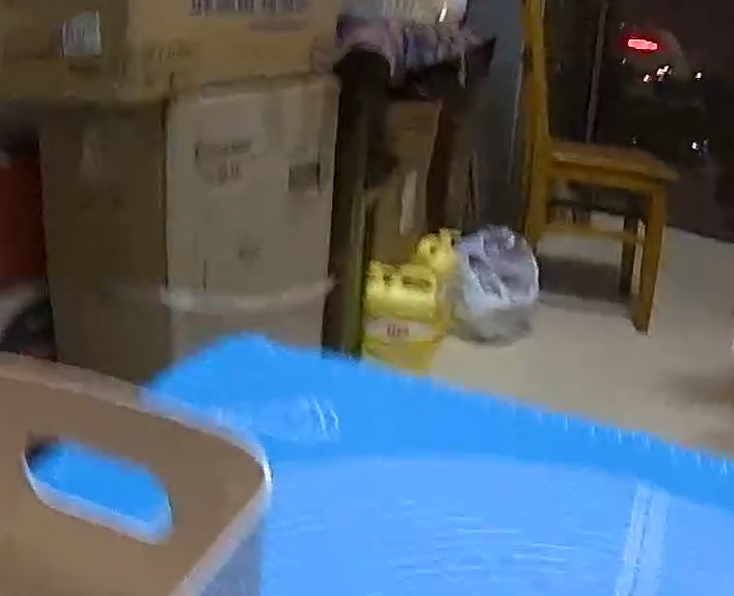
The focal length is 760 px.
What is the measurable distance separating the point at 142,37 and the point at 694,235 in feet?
8.736

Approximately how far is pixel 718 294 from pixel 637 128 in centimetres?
90.7

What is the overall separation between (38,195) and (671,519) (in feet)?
3.204

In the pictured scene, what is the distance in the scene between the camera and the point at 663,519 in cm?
43.0

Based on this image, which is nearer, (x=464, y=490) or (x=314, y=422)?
(x=464, y=490)

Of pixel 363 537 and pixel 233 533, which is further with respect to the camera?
pixel 363 537

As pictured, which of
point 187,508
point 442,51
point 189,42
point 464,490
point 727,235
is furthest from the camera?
point 727,235

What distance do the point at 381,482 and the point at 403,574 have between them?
84mm

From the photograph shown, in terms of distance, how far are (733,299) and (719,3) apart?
124.3 centimetres

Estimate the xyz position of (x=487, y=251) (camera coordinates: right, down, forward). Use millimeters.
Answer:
(288, -116, 1868)

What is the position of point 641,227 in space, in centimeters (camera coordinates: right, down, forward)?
(80.3, -23.3, 220.7)

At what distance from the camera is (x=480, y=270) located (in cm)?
183.2

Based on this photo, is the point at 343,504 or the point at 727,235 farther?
the point at 727,235

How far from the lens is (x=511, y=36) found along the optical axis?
207.6cm

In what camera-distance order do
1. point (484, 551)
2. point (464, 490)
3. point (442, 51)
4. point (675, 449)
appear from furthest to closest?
point (442, 51) → point (675, 449) → point (464, 490) → point (484, 551)

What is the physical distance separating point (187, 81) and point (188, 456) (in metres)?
0.729

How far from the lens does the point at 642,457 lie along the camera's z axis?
495 millimetres

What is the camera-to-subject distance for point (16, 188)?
104.2cm

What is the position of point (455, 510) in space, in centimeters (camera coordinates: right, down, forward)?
(5.1, 11.9, 42.7)

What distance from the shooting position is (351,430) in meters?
0.504

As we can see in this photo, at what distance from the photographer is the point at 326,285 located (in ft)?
4.311

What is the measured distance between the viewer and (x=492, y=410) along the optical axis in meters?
0.547

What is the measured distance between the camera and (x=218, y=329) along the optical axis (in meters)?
1.070
